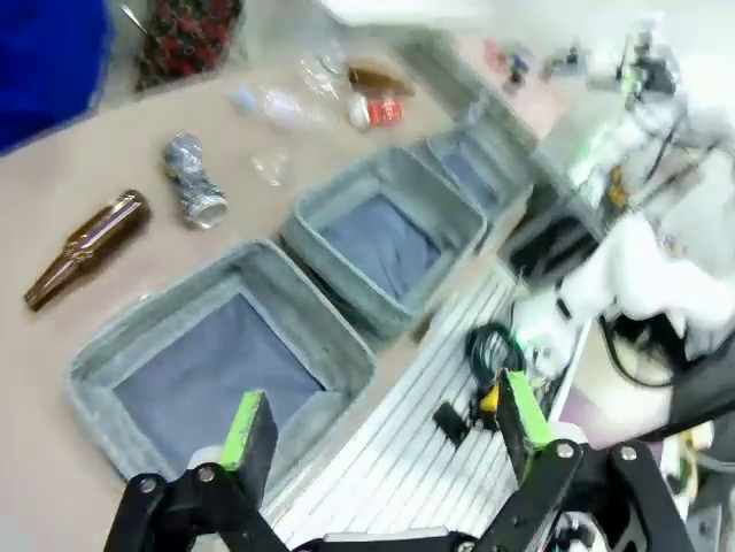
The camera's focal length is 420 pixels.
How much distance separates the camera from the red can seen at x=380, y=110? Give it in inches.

I'd estimate 31.9 in.

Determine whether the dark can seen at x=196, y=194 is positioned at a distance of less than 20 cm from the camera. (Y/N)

N

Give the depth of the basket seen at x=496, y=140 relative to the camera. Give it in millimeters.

That's 976 mm.

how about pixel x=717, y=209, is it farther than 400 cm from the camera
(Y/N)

N

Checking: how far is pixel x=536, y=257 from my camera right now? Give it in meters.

Roughly 2.352 m from the viewpoint.

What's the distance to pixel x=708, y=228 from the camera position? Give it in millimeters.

2394 mm or so.

